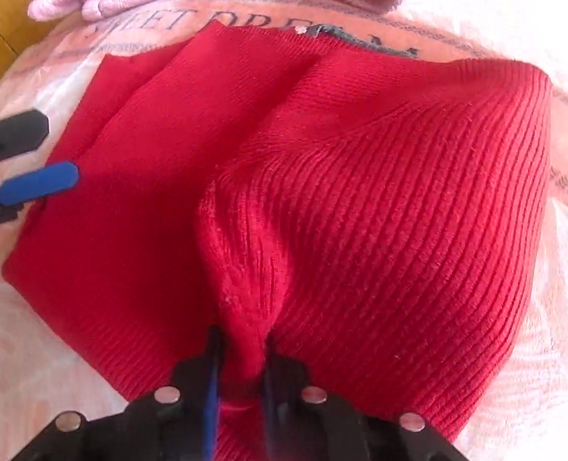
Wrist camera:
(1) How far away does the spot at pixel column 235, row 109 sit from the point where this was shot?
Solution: Looking through the camera, the spot at pixel column 235, row 109 is about 0.195 metres away.
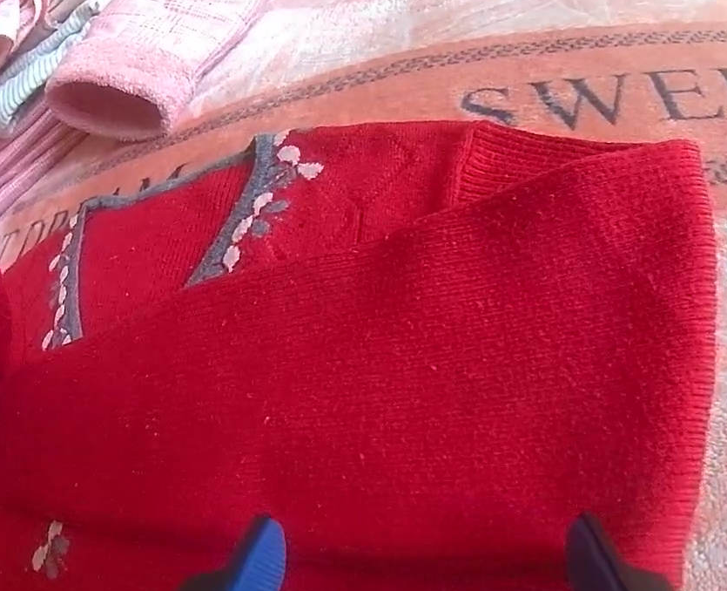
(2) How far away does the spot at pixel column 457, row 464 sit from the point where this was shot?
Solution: Looking through the camera, the spot at pixel column 457, row 464 is about 0.139 metres away.
